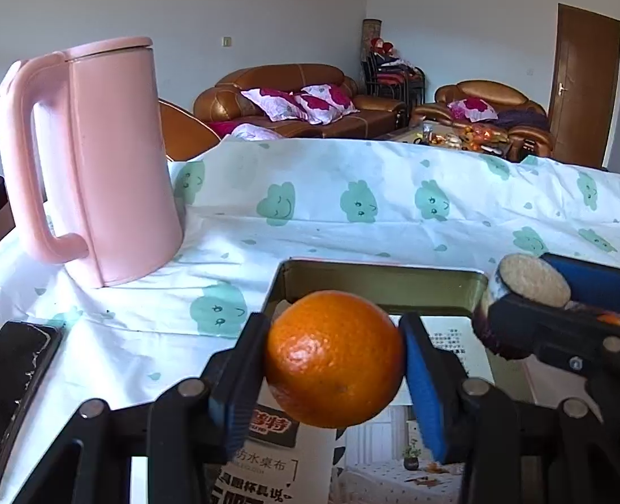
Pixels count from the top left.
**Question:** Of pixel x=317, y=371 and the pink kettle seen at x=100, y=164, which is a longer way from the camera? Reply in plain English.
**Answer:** Seen from the camera, of pixel x=317, y=371 and the pink kettle seen at x=100, y=164 the further one is the pink kettle seen at x=100, y=164.

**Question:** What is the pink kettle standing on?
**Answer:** The pink kettle is standing on a white tablecloth with a green cloud pattern.

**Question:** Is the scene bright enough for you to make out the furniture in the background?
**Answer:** Yes, the room is lit well enough to see the brown sofas and the door at the back.

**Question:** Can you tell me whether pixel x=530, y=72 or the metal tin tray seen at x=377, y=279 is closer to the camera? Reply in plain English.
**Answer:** Between pixel x=530, y=72 and the metal tin tray seen at x=377, y=279, the one more in the foreground is the metal tin tray seen at x=377, y=279.

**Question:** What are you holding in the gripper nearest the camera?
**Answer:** A round orange fruit

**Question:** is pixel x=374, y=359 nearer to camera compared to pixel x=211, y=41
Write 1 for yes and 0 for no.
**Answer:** 1

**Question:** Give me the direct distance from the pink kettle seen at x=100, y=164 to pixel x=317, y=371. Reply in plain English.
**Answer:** Going straight from the pink kettle seen at x=100, y=164 to pixel x=317, y=371 covers 251 mm.

